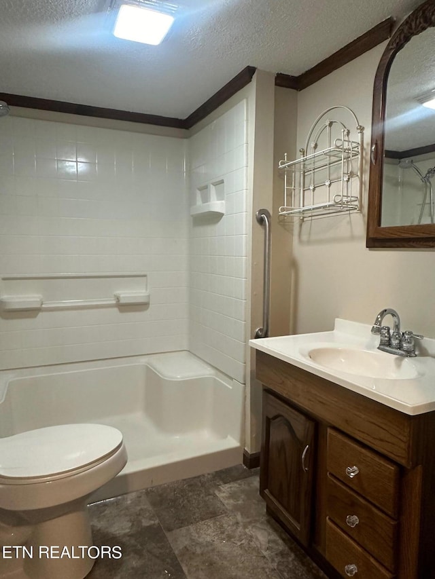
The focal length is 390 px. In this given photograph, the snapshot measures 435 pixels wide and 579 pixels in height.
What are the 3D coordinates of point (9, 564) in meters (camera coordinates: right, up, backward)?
(-0.78, -1.03, -1.45)

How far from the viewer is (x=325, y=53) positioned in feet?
6.04

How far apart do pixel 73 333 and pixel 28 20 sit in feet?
5.89

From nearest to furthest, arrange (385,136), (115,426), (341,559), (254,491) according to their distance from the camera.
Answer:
(341,559), (385,136), (254,491), (115,426)

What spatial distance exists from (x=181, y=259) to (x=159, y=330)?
0.57 meters

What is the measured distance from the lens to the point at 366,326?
175cm

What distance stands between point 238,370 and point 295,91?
1.60 metres

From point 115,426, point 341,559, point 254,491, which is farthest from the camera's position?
point 115,426

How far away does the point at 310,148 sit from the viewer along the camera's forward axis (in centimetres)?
206

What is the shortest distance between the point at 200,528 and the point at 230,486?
33 centimetres

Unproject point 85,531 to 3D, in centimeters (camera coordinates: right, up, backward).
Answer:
(-50, -92, -147)

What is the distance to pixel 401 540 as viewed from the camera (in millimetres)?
1092

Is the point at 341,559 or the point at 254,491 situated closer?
the point at 341,559

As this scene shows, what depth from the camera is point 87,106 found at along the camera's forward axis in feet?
8.29

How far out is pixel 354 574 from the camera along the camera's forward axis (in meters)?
1.23

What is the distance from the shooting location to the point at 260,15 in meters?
1.53

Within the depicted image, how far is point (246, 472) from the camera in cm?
212

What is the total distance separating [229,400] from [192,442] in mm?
391

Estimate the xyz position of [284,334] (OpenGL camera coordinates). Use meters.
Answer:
(0.39, -0.27, -2.28)

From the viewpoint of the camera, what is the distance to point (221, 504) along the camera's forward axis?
6.12ft

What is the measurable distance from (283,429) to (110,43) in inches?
73.0

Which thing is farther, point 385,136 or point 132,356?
point 132,356

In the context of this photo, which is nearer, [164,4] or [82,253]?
[164,4]
